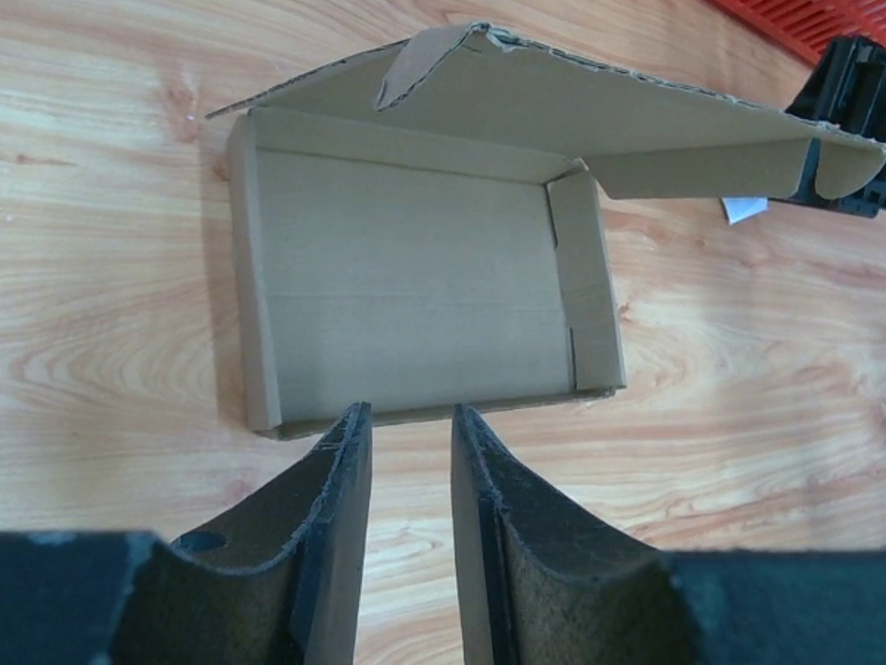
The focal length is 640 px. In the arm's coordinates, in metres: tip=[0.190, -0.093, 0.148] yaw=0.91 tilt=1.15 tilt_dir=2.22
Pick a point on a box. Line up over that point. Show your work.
Box: pixel (420, 159)
Where the gripper would land: (251, 431)
Gap right in the image ~ 0.083 m
Gap up in the image ~ 0.143 m
Image right, in the arm's axes = (cos(yaw), sin(yaw)) = (cos(0.91), sin(0.91)) = (0.614, 0.790)
Image up, in the arm's axes = (-sin(yaw), cos(yaw)) = (-0.790, 0.614)
Move = gap right * image right + gap up * image up = 0.083 * (0.614, 0.790) + 0.143 * (-0.790, 0.614) = (-0.062, 0.153) m
Goal = tip + move = (0.190, -0.093) + (-0.062, 0.153) = (0.128, 0.060) m
Length of the move = sqrt((-0.062)**2 + 0.153**2) = 0.165 m
Lined up before the move (within 0.02 m)? 0.165 >= 0.02, so no
